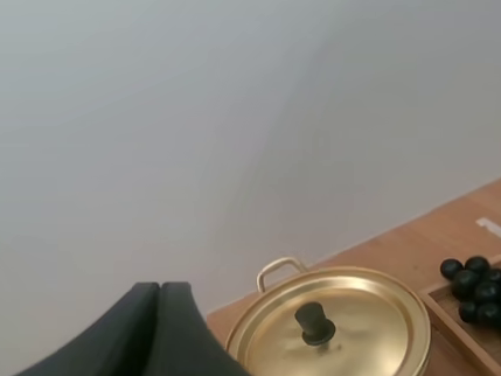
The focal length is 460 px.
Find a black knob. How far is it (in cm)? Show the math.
Pixel: (319, 329)
Edges: (301, 306), (325, 342)
Apparent size = √((325 − 301)² + (342 − 306)²) = 43 px
Physical size ≈ 3.3 cm
Distance = focal length × physical size ÷ apparent size = 460 × 3.3 ÷ 43 = 35.3 cm
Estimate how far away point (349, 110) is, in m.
0.516
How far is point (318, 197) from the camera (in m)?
0.552
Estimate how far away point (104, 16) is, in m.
0.445
